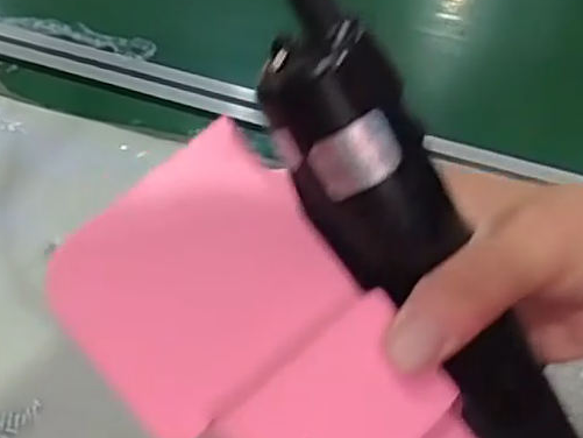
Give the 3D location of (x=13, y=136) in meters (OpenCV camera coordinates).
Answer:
(-0.200, -0.058, 0.537)

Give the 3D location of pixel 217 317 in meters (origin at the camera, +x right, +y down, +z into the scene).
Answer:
(-0.019, 0.026, 0.190)

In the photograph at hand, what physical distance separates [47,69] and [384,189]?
1.567 feet

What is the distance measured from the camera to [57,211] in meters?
0.468

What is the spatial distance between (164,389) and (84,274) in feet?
0.118

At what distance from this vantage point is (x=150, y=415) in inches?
7.09

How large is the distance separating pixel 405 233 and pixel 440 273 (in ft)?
0.050

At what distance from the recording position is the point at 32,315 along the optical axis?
1.325 ft

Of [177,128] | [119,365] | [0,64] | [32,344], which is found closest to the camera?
[119,365]

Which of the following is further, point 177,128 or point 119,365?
point 177,128

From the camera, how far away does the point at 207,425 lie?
18.3 centimetres

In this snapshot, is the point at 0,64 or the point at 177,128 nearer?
the point at 177,128

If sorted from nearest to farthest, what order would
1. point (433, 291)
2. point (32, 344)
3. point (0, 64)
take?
point (433, 291) → point (32, 344) → point (0, 64)

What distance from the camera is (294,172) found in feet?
0.674

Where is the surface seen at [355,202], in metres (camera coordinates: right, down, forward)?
(0.018, -0.005, 0.203)

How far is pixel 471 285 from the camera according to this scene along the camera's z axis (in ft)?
0.664

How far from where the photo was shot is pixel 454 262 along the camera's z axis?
0.207 meters

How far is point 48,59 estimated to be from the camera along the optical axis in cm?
61.8

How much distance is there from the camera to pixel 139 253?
19.4 centimetres

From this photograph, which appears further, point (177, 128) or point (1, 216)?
point (177, 128)

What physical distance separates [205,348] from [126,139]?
0.366 metres

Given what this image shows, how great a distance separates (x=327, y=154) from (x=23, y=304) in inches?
10.72
